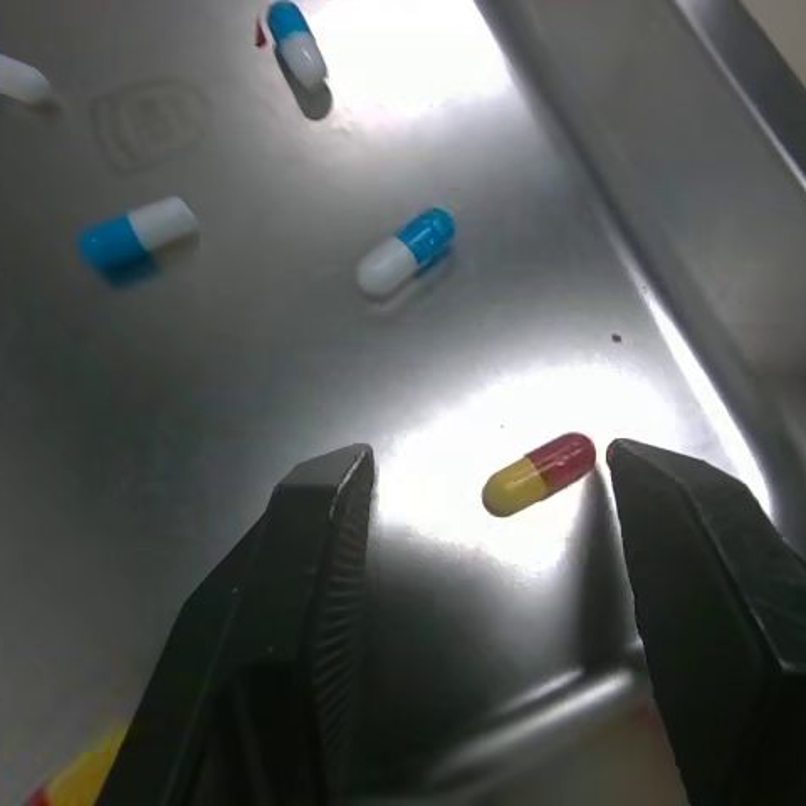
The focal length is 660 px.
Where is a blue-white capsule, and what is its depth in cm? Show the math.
Location: (405, 256)
Edge pixels: (361, 290), (452, 218)
Apparent size = √((452 − 361)² + (290 − 218)²) = 116 px
Actual size ≈ 2.0 cm
Distance from the camera = focal length × actual size / apparent size = 660 × 2.0 / 116 = 11.4 cm
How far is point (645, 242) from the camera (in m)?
0.11
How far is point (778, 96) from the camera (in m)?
0.10
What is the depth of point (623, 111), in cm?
11.6
